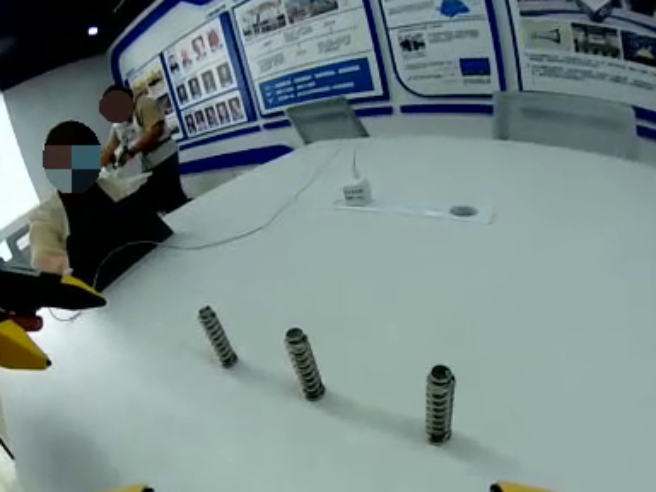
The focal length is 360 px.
**Depth order question: does the spot at (x=86, y=390) come after the spot at (x=392, y=462) going away from the camera?**
Yes

**Depth order question: does the spot at (x=491, y=339) come after the spot at (x=330, y=207) going away from the camera?**
No

**Depth order question: does the spot at (x=210, y=99) come after the spot at (x=263, y=369) going away from the camera?**
Yes

**For this image, determine the depth of the spot at (x=402, y=214). [centimeters]**
51.3

**How long would a straight line from the spot at (x=210, y=99) to the spot at (x=330, y=207) be, in centimeters?**
305.2

